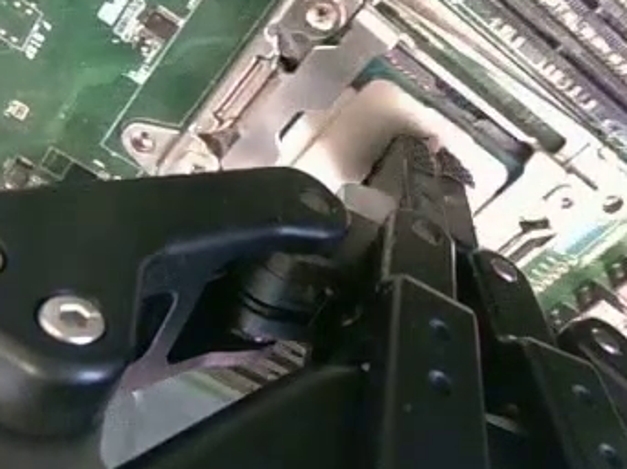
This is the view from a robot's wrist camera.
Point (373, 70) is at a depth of 0.15 m.
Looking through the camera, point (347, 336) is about 0.10 m away.
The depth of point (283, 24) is 0.14 m.
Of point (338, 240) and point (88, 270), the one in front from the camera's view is point (88, 270).
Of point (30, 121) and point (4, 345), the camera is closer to point (4, 345).
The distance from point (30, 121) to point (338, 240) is 0.09 m.
